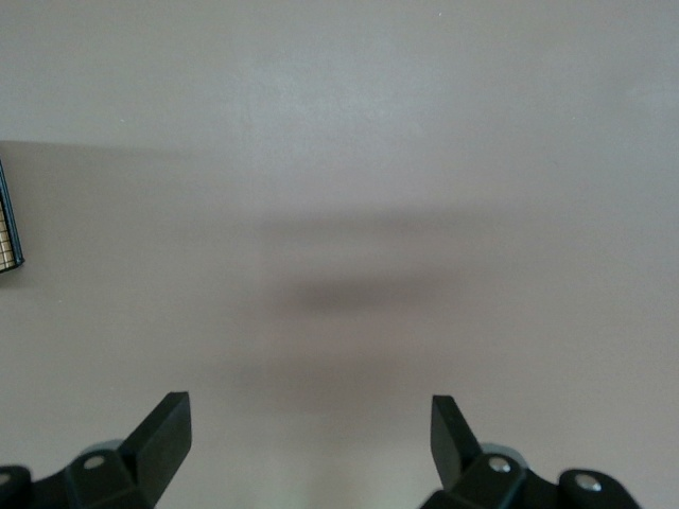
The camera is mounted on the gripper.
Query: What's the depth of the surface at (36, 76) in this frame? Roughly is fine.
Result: approx. 0.47 meters
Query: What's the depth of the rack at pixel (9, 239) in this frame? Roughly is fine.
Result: approx. 0.51 meters
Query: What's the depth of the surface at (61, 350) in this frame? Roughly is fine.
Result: approx. 0.56 meters
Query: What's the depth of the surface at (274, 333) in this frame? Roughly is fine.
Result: approx. 0.55 meters
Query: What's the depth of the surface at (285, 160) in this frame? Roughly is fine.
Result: approx. 0.50 meters
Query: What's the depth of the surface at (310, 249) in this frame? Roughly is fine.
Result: approx. 0.52 meters
